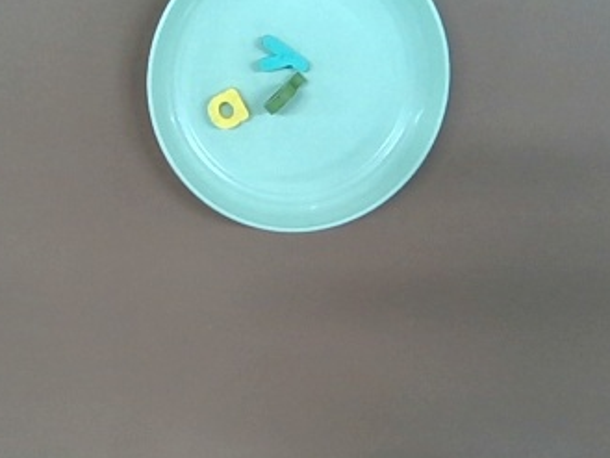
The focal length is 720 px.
Range to pixel (579,329)?
[a] 0.589 m [b] 0.394 m

[a] 0.589 m

Range to pixel (551,125)?
[a] 0.260 m [b] 0.534 m

[b] 0.534 m

Range to pixel (284,453)?
[a] 0.597 m [b] 0.314 m

[a] 0.597 m

Range to pixel (156,17)?
[a] 1.294 m [b] 2.133 m [c] 0.477 m [d] 0.786 m

[c] 0.477 m

Range to pixel (555,41)?
[a] 1.108 m [b] 0.516 m [c] 0.240 m

[b] 0.516 m

